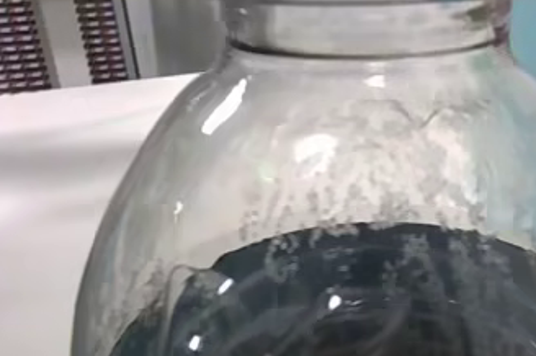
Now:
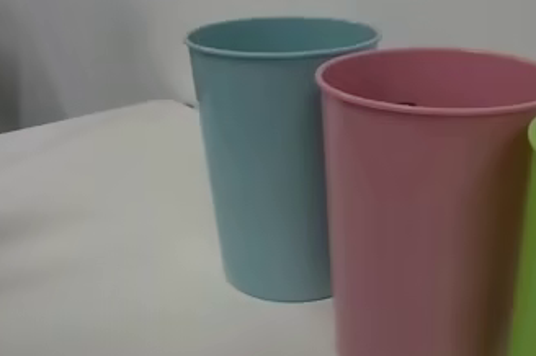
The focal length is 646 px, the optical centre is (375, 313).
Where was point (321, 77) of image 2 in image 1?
out of view
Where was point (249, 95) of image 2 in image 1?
out of view
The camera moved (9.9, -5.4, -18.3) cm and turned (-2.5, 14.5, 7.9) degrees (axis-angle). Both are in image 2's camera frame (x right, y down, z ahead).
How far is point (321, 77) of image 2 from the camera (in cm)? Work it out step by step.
In image 1: out of view, so can't triangulate
Depth by eye ≈ 42.0 cm
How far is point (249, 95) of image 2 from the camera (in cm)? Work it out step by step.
In image 1: out of view, so can't triangulate
Depth by eye ≈ 48.3 cm
